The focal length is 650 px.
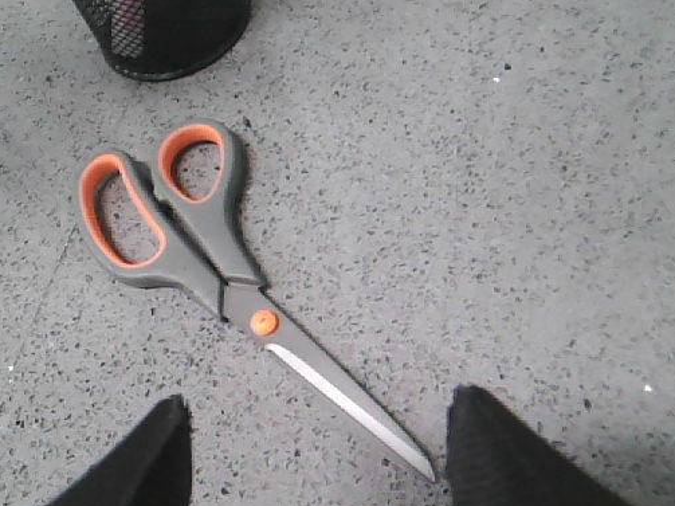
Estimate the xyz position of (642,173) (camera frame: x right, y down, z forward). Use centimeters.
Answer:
(11.4, -3.0, 25.1)

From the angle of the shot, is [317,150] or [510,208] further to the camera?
[317,150]

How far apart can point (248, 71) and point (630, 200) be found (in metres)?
0.183

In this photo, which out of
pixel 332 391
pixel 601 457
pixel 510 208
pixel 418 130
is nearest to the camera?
pixel 601 457

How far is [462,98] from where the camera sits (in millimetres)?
287

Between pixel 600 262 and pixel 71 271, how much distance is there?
21.2 cm

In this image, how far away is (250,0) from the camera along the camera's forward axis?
34.7 cm

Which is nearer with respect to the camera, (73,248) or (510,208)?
(510,208)

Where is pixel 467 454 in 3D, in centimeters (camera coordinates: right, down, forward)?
(2.0, 3.1, 10.3)

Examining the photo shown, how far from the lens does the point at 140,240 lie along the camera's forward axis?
0.283 meters

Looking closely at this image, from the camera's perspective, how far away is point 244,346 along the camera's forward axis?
247 millimetres

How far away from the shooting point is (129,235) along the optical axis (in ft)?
0.936

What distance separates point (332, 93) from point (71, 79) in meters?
0.143

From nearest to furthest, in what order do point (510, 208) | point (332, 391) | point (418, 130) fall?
point (332, 391) < point (510, 208) < point (418, 130)

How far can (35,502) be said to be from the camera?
9.15 inches

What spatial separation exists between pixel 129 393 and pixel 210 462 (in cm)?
4.4

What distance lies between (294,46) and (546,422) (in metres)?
0.212

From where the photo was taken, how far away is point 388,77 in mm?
302

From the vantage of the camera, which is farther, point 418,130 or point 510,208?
point 418,130

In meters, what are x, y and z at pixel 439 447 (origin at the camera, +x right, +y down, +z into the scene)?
(0.033, 0.064, 0.215)

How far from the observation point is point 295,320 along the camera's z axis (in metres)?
0.248

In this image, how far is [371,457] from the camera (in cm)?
21.7

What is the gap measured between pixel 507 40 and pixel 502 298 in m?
0.129
